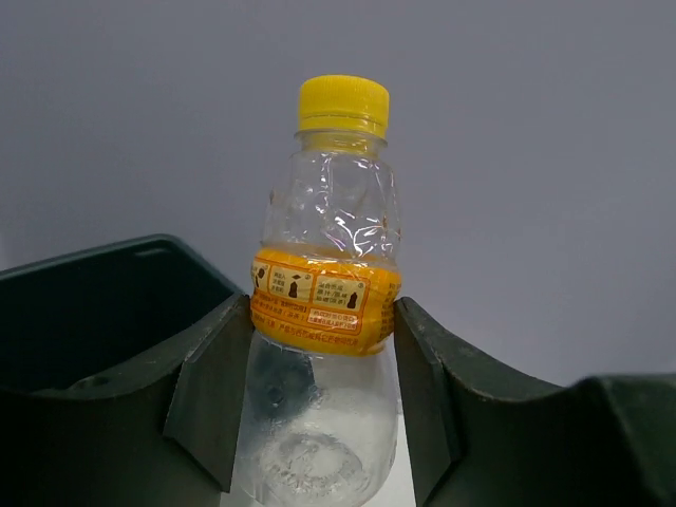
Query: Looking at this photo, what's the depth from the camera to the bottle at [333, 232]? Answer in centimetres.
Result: 14 cm
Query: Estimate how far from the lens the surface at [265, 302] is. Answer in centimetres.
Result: 14 cm
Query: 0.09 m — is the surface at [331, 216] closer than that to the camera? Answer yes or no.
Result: no
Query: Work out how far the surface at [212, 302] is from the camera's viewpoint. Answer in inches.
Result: 18 in
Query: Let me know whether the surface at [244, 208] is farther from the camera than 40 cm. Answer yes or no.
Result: yes
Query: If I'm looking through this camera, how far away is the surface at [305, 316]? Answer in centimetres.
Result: 13 cm
